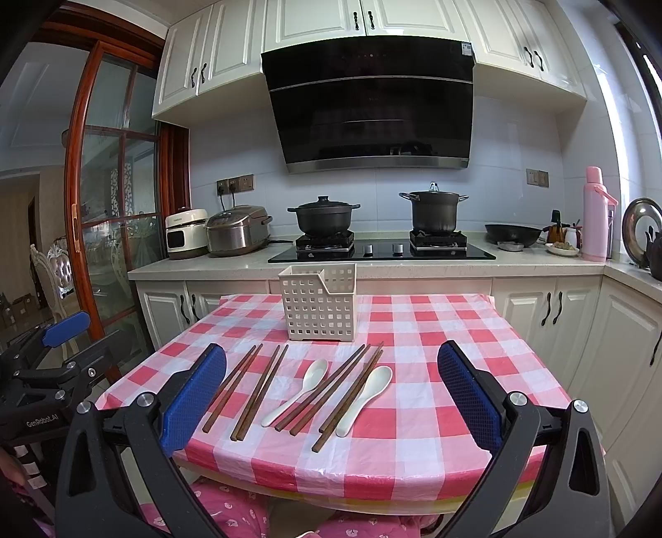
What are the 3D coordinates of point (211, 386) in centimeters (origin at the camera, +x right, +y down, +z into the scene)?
(-5.2, 5.0, 9.3)

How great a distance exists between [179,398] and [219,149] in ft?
5.375

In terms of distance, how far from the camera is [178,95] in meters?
0.942

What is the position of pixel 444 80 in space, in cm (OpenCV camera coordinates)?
(48.0, -80.8, 79.5)

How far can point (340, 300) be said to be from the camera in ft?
1.619

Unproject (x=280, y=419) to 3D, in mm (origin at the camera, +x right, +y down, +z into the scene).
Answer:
(-71, 210, 309)

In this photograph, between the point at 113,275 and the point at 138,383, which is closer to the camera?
the point at 138,383

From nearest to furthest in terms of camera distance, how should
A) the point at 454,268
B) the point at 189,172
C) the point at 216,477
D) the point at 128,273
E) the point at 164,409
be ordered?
1. the point at 164,409
2. the point at 216,477
3. the point at 454,268
4. the point at 128,273
5. the point at 189,172

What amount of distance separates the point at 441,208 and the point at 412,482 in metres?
0.898

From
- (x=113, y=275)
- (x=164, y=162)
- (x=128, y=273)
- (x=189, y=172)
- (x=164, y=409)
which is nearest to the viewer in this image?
(x=164, y=409)

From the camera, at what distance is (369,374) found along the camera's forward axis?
37.8 cm

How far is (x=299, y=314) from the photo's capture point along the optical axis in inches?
20.30

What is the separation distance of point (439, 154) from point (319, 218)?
0.664 metres

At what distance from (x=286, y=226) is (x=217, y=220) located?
428 mm

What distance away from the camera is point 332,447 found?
0.258m

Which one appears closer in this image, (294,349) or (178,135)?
(294,349)

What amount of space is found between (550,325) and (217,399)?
1090 millimetres

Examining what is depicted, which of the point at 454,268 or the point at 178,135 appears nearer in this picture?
the point at 454,268

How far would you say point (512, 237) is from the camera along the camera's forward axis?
3.119 ft

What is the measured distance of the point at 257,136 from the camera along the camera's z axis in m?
1.300

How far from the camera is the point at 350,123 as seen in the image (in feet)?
3.350

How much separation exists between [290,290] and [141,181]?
1433mm

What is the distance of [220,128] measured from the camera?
52.06 inches
